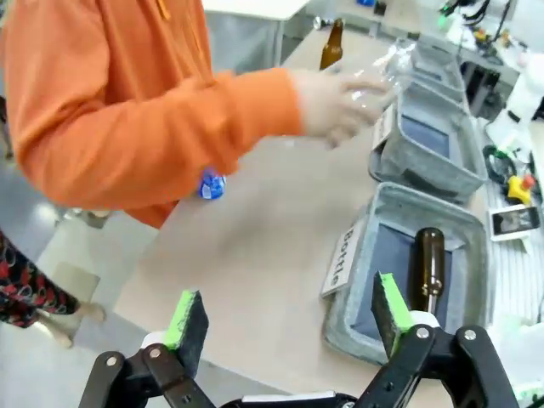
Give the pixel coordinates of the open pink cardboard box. I can't see the open pink cardboard box here.
Is the blue can in front of the surface at x=206, y=379, as seen from the camera? Return a boolean. True
Which is at less depth: the surface at x=166, y=390 or the surface at x=290, y=359? Use a full sentence. Between the surface at x=166, y=390 and the surface at x=290, y=359, the lens is nearest to the surface at x=166, y=390.
I need to know: is the surface at x=382, y=46 over 70 cm from the camera? Return a boolean. True
